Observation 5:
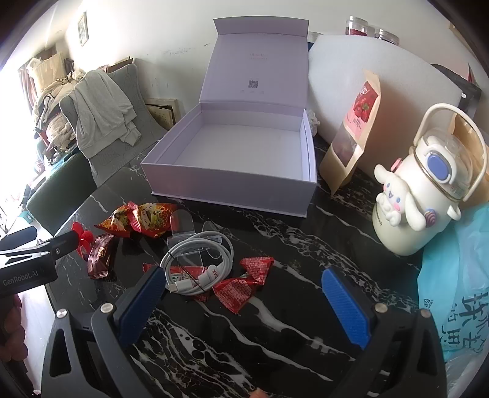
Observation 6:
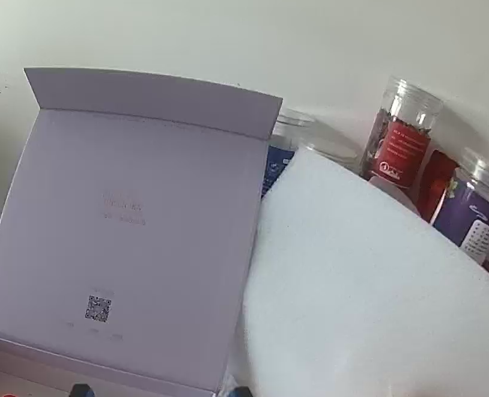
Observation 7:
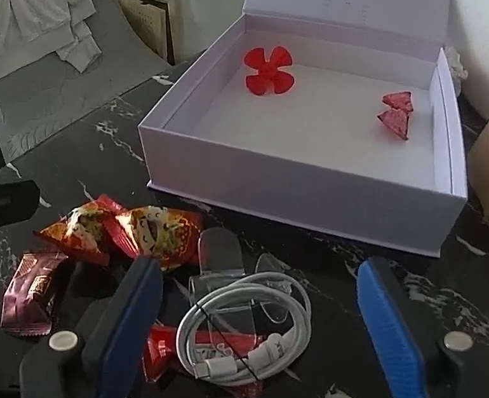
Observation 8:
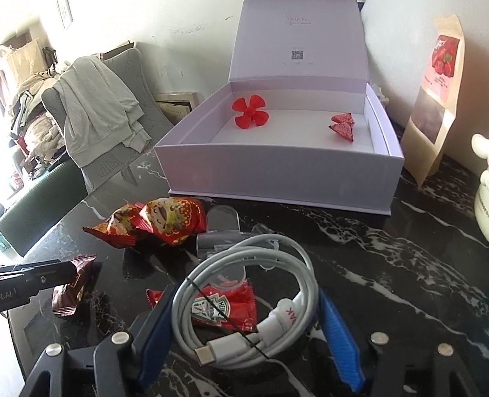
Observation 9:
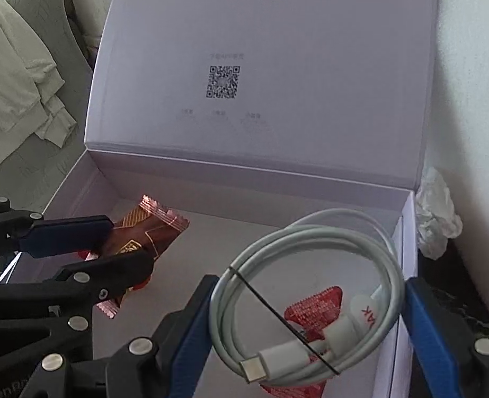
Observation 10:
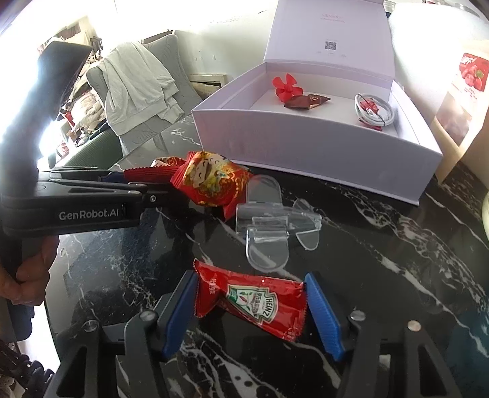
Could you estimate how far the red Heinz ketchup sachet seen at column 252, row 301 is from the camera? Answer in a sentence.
It's roughly 108 mm from the lens.

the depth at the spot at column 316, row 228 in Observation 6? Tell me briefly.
About 271 mm.

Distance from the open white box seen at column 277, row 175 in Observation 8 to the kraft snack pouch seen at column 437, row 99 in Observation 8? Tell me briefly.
Roughly 173 mm in a straight line.

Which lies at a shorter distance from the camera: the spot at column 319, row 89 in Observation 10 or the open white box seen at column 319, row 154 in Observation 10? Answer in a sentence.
Pretty sure it's the open white box seen at column 319, row 154 in Observation 10.

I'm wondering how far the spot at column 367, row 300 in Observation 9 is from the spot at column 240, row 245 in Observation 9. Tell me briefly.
Around 118 mm, point to point.

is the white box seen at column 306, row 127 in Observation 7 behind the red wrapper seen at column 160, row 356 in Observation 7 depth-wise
Yes

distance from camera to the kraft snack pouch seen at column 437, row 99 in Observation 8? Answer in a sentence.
I'd say 161 mm.

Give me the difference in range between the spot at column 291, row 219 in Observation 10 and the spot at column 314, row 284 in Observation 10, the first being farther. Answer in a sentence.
I'd say 36 mm.

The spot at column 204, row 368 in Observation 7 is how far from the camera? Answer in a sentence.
It's about 181 mm away.

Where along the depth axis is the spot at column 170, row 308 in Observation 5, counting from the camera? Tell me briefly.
Looks like 165 mm.

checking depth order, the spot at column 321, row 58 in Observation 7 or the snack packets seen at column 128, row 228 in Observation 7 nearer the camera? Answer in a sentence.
The snack packets seen at column 128, row 228 in Observation 7 is nearer.

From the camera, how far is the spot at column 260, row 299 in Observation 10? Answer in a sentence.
I'd say 109 mm.

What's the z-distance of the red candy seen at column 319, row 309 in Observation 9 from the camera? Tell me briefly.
Looks like 159 mm.

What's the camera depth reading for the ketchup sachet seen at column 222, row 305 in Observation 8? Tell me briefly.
Maybe 150 mm.

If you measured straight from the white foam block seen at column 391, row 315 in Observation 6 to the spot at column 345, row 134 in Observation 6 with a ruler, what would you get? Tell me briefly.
~238 mm

